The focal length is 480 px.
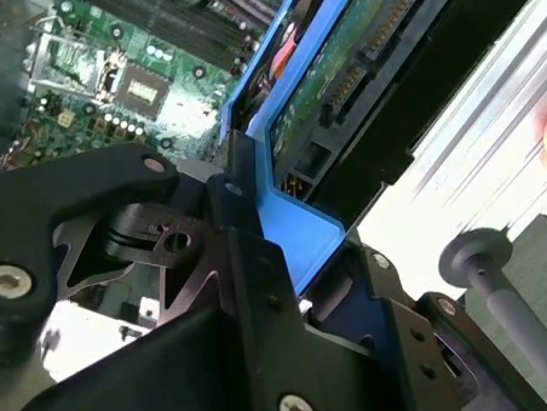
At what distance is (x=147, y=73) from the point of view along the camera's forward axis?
408 mm

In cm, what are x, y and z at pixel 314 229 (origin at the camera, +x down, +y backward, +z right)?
(0.6, -12.8, 1.1)

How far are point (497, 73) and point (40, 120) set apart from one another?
419 mm

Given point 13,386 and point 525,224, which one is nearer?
point 13,386

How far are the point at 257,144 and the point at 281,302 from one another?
0.077 metres

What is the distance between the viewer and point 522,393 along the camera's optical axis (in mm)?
101

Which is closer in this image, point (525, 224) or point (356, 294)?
point (356, 294)

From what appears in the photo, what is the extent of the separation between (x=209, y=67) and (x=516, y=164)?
12.70 inches

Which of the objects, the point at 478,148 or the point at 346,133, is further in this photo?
the point at 478,148

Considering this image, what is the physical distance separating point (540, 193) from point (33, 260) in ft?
1.816

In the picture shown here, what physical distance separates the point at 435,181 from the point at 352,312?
0.419m

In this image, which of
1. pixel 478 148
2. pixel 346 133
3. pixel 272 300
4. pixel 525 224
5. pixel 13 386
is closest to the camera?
pixel 13 386

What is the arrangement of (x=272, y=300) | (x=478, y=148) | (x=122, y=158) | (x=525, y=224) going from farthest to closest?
(x=525, y=224)
(x=478, y=148)
(x=122, y=158)
(x=272, y=300)

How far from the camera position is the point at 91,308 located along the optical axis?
34.4 centimetres

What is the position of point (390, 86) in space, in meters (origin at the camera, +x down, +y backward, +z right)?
(-0.029, -0.119, 0.028)

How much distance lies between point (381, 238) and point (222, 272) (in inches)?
18.44

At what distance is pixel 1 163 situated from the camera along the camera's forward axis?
421mm

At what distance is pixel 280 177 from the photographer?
13.6 cm

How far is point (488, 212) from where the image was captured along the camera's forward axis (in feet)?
1.733

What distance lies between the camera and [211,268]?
0.094 meters

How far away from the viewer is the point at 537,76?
453 millimetres

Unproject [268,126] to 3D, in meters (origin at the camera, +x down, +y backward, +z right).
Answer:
(-0.026, -0.157, -0.002)

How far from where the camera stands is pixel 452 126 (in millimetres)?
474
